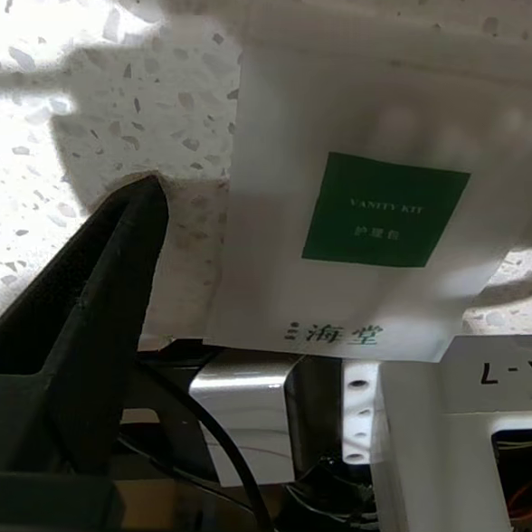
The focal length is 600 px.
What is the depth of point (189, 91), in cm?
11.1
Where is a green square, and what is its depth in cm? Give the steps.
Location: (384, 208)
Edges: (316, 204), (446, 225)
Size in the image = √((446 - 316)² + (225 - 204)²) = 132 px
Physical size ≈ 3.0 cm
Distance = focal length × physical size / size in the image = 600 × 3.0 / 132 = 13.6 cm
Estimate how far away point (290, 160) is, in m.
0.123
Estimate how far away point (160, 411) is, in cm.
34.1
